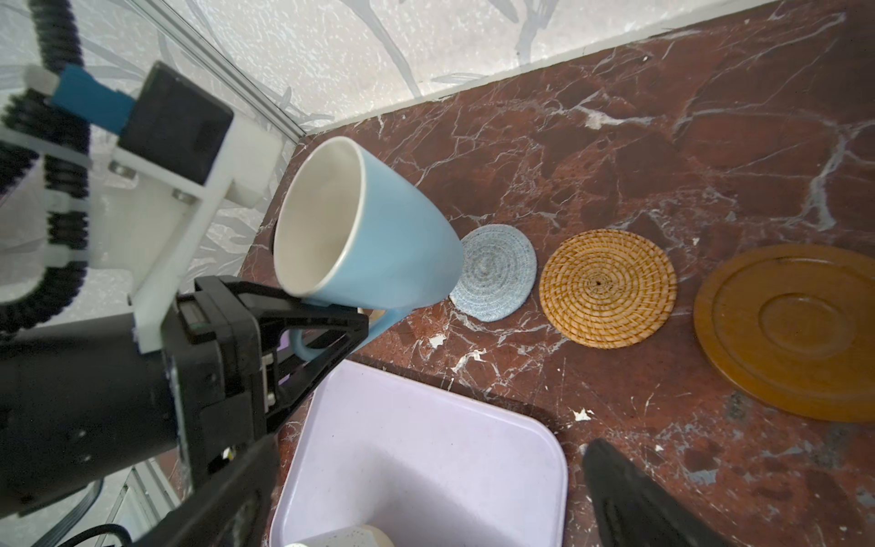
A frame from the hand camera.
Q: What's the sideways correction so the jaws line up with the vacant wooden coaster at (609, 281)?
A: 16.8 centimeters to the right
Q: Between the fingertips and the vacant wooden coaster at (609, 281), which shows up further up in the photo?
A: the vacant wooden coaster at (609, 281)
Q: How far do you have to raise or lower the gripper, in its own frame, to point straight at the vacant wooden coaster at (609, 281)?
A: 4.2 centimeters down
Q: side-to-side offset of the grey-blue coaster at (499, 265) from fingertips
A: 8.5 centimeters to the right
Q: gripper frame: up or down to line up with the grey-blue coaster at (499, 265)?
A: down
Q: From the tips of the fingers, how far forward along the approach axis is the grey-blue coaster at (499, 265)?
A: 24.5 centimeters
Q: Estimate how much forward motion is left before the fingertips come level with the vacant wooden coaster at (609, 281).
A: 18.1 centimeters
